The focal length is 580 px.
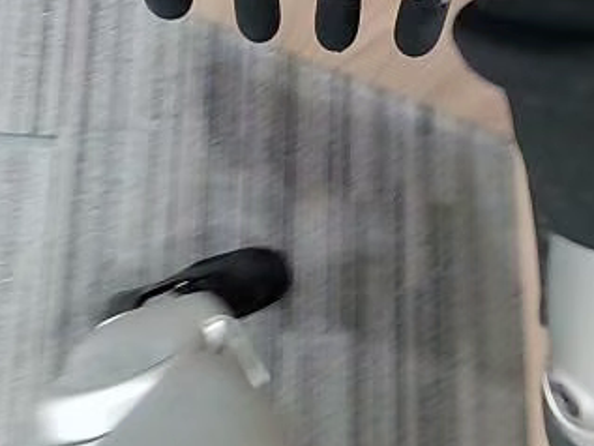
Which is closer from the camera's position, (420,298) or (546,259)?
(546,259)

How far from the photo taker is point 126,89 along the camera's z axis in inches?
23.67

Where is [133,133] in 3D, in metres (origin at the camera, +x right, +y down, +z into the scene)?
(-0.171, -0.094, 0.600)

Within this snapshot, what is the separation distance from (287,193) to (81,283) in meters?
0.227

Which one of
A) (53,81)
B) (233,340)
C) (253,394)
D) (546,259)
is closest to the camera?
(546,259)

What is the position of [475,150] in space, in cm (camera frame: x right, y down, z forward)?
(20.5, -8.5, 67.1)

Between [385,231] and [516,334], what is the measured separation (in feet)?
0.613

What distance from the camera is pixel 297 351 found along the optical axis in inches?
24.21

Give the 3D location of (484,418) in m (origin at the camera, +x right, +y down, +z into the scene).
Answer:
(0.200, 0.208, 0.645)

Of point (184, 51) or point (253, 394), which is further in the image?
point (184, 51)

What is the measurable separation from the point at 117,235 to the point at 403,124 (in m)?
0.335

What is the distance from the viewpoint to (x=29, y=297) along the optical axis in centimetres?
56.9

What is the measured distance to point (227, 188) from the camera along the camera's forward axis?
0.614 m

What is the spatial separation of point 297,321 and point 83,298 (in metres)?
0.215

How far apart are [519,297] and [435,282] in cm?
10.1

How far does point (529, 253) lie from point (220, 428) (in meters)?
0.558

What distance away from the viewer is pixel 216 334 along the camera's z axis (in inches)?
11.97

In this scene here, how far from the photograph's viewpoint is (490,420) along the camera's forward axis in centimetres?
64.6

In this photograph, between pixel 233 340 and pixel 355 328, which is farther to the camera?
pixel 355 328

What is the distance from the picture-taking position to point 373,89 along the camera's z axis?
651mm

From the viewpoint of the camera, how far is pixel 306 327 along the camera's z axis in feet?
2.031

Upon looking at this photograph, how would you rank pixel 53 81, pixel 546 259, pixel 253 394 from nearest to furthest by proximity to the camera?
1. pixel 546 259
2. pixel 253 394
3. pixel 53 81

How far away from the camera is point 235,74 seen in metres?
0.624
